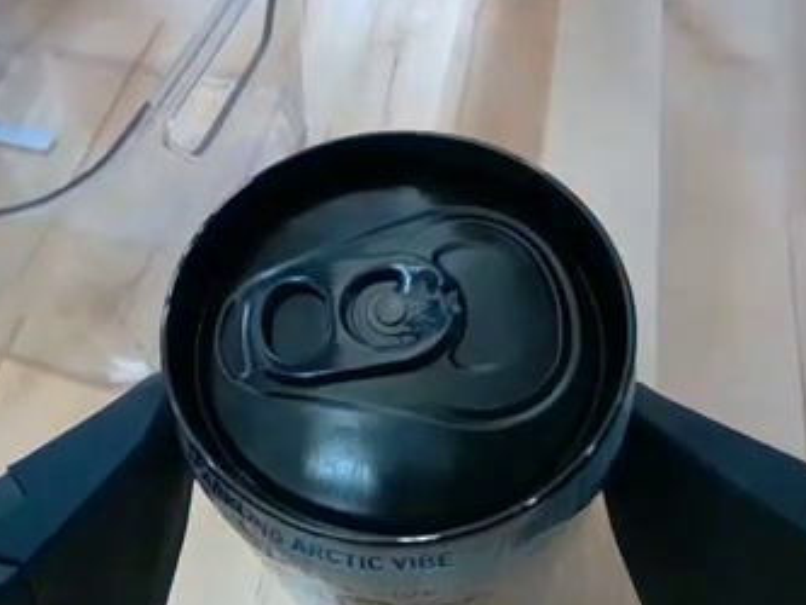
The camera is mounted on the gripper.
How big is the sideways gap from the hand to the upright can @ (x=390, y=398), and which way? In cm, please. left: 0.3
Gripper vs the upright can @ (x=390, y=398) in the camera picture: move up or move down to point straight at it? up
